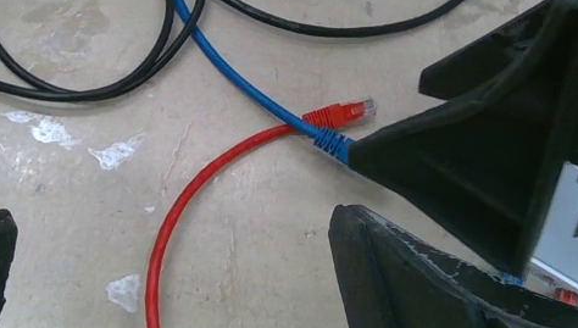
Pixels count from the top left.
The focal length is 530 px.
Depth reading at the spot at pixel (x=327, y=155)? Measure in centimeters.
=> 30.1
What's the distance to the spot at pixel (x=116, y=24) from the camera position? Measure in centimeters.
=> 29.0
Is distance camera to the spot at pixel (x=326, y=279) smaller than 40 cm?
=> yes
